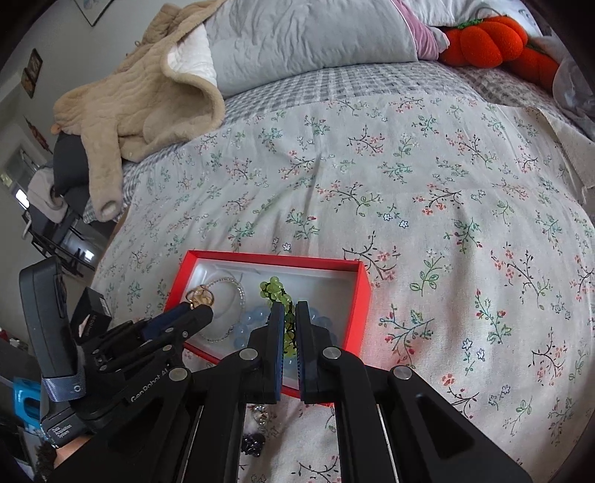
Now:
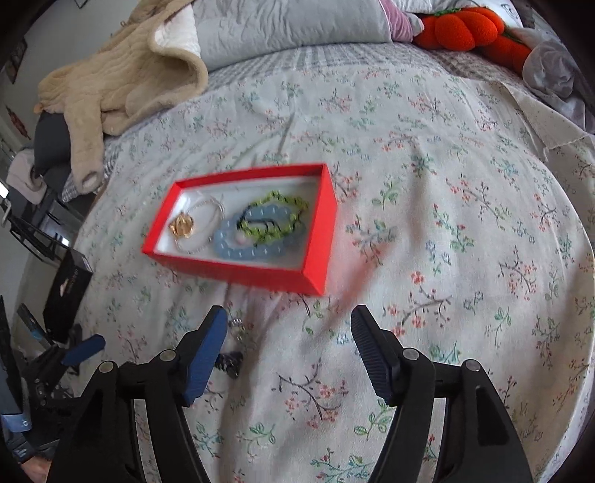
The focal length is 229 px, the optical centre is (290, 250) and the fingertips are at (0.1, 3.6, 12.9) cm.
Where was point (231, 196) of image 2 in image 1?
[251, 279]
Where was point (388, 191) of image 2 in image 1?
[428, 272]
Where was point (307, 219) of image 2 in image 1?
[338, 329]
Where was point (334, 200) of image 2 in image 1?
[368, 286]
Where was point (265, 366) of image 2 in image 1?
[286, 454]
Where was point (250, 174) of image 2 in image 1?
[273, 259]
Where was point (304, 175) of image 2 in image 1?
[336, 270]
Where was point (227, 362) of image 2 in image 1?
[249, 443]
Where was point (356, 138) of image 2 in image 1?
[393, 195]
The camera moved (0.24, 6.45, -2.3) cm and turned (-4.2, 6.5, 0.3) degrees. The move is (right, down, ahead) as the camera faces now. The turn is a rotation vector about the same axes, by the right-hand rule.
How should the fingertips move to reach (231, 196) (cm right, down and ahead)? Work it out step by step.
Same point in image 1: (251, 279)
Lens distortion: small
Without the rotation = (251, 279) rotated by (4.2, -6.5, -0.3) degrees = (224, 263)
Shift in y = 263 - 196 = 67 px
Pixels from centre = 263 - 250 = 13 px
Depth = (focal length · move down - pixels from centre · move ahead) / shift = (229 · 6.45 - 13 · (-2.3)) / 67 = (1477.05 - (-29.9)) / 67 = 1506.95 / 67 = 22.5 cm
Right of the camera ≈ -6.1 cm
Down from the camera ≈ -5.6 cm
From the fingertips = (right, down, depth) - fingertips = (-6.1, -5.6, 22.5) - (0.1, 3.6, 12.9) = (-6.2, -9.2, 9.6) cm
If I closed now, would that point be between the fingertips? no
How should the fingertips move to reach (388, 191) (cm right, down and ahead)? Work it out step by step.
Same point in image 1: (428, 272)
Lens distortion: too large to triangulate
Depth ≈ 21.0 cm
Right of the camera ≈ 9.8 cm
Down from the camera ≈ -5.9 cm
From the fingertips = (right, down, depth) - fingertips = (9.8, -5.9, 21.0) - (0.1, 3.6, 12.9) = (9.7, -9.5, 8.1) cm
If I closed now, would that point be between the fingertips? no
